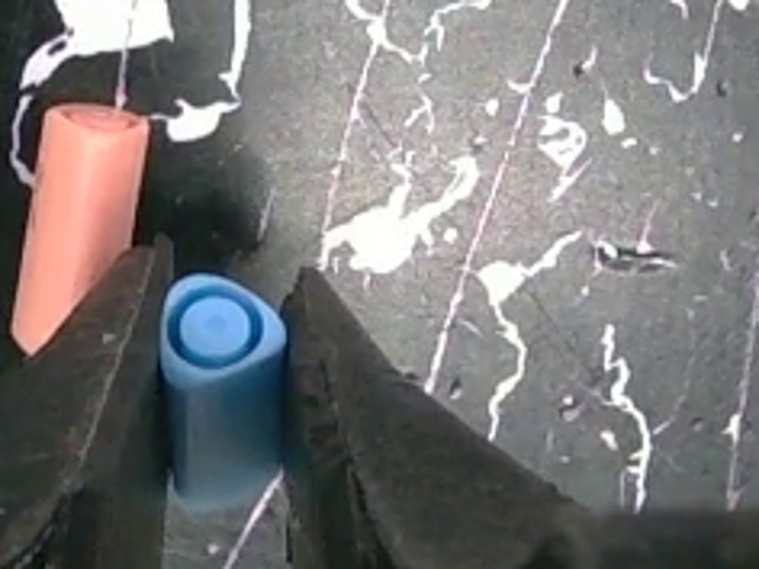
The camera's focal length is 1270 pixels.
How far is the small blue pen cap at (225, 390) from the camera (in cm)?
13.2
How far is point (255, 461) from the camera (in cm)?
13.1
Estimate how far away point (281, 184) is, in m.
0.160
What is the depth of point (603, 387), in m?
0.176
